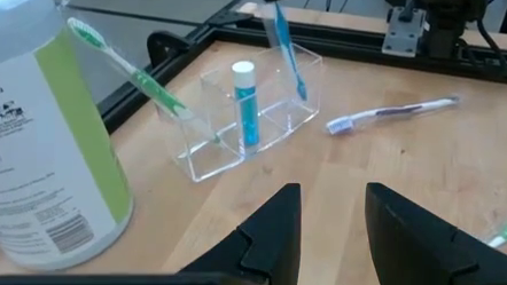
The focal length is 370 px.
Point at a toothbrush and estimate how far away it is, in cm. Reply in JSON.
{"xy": [139, 77], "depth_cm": 33.3}
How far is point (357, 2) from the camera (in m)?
3.110
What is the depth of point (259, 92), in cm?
50.7
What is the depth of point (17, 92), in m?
0.215
